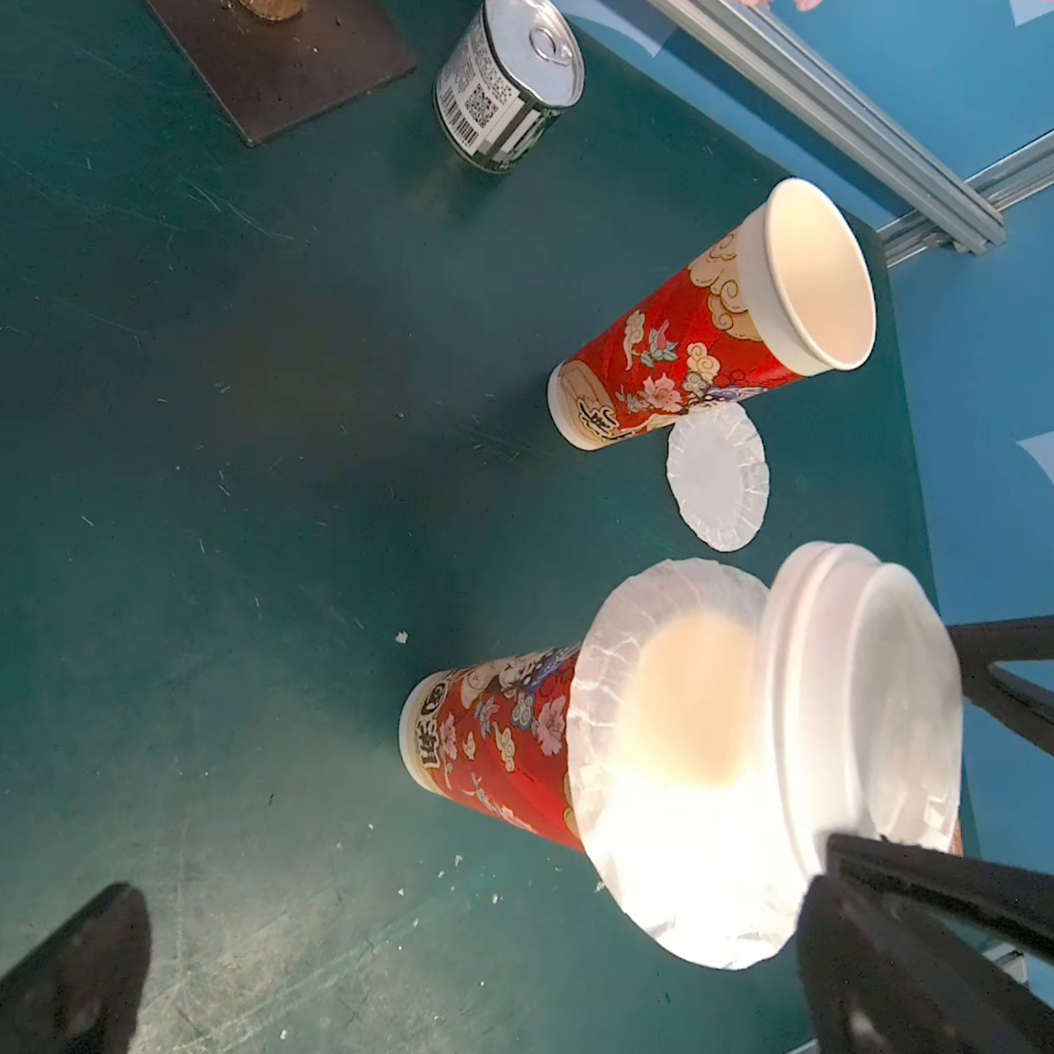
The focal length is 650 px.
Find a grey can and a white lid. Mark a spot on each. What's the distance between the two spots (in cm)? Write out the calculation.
Grey can: pixel (512, 76), depth ≈ 37.6 cm
White lid: pixel (718, 459), depth ≈ 50.7 cm
Difference in the image plane ≈ 26.0 cm
Depth difference = 50.7 - 37.6 = 13.1 cm
Distance = sqrt(difference in the image plane^2 + depth difference^2) = sqrt(26.0^2 + 13.1^2) = 29.1 cm
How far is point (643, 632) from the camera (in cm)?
19.3
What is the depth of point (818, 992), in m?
0.086
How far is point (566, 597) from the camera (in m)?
0.408
